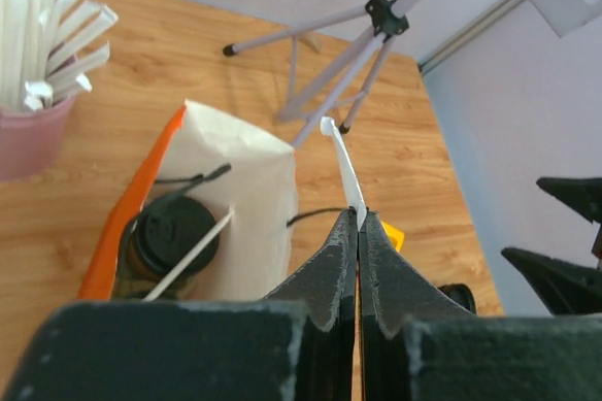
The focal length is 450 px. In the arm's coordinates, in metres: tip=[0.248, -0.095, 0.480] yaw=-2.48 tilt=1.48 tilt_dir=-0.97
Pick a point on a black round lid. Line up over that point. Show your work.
Black round lid: at (173, 223)
Going straight down, the gripper lands at: (90, 370)
Offset right in the picture: about 0.018 m
Offset up in the picture: about 0.133 m
Picture right, in the arm's axes = (cos(yaw), sin(yaw)) = (cos(-2.48), sin(-2.48)) = (-0.789, -0.614)
Picture up, in the arm's axes = (-sin(yaw), cos(yaw)) = (0.614, -0.789)
Move = offset right * picture right + offset up * picture up = 0.018 * (-0.789, -0.614) + 0.133 * (0.614, -0.789) = (0.067, -0.116) m
Target = tip + move = (0.248, -0.095) + (0.067, -0.116) = (0.315, -0.211) m
Distance to move = sqrt(0.067^2 + (-0.116)^2) = 0.134 m
Lined up already (within 0.02 m)? 0.134 >= 0.02, so no
